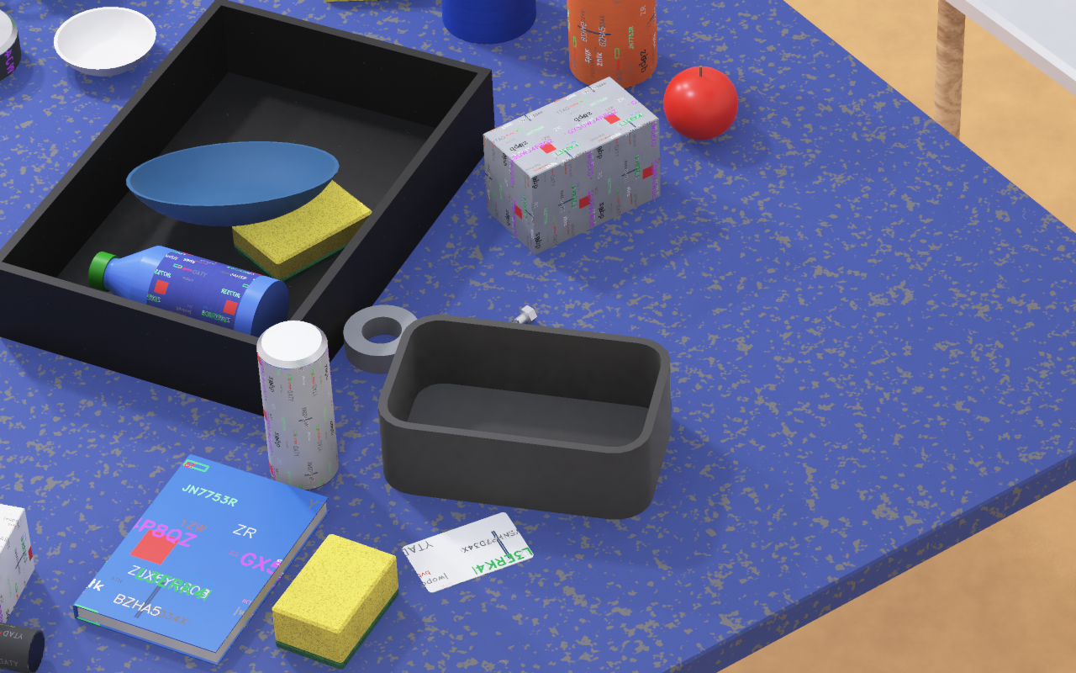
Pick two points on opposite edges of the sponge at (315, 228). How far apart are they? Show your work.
Actual size ≈ 10.5 cm
Edge pixels: (247, 260), (364, 206)
Size in pixels = √((364 - 247)² + (260 - 206)²) = 129 px
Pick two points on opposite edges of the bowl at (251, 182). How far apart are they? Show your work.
Actual size ≈ 16.5 cm
Edge pixels: (130, 190), (333, 178)
Size in pixels = √((333 - 130)² + (190 - 178)²) = 203 px
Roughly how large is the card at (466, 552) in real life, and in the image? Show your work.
Actual size ≈ 8.5 cm
Edge pixels: (415, 570), (519, 534)
Size in pixels = √((519 - 415)² + (570 - 534)²) = 110 px
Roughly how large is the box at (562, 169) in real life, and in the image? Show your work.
Actual size ≈ 15.6 cm
Edge pixels: (486, 204), (658, 126)
Size in pixels = √((658 - 486)² + (204 - 126)²) = 189 px
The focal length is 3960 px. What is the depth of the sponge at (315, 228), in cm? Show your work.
Depth = focal length × actual size / size in pixels = 3960 × 10.5 / 129 = 322.3 cm
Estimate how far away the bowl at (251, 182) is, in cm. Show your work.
Depth = focal length × actual size / size in pixels = 3960 × 16.5 / 203 = 321.9 cm
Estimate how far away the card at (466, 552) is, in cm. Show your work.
Depth = focal length × actual size / size in pixels = 3960 × 8.5 / 110 = 306.0 cm
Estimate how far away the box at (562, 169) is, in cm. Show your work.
Depth = focal length × actual size / size in pixels = 3960 × 15.6 / 189 = 326.9 cm
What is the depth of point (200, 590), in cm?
292.9
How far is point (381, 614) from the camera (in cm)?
291.8
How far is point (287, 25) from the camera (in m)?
3.35
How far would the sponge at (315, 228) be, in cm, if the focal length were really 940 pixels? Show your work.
Depth = focal length × actual size / size in pixels = 940 × 10.5 / 129 = 76.5 cm
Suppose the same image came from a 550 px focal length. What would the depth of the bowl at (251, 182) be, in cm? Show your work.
Depth = focal length × actual size / size in pixels = 550 × 16.5 / 203 = 44.7 cm
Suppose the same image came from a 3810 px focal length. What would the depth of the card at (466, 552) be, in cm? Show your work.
Depth = focal length × actual size / size in pixels = 3810 × 8.5 / 110 = 294.4 cm
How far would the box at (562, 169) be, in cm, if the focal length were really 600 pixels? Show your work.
Depth = focal length × actual size / size in pixels = 600 × 15.6 / 189 = 49.5 cm
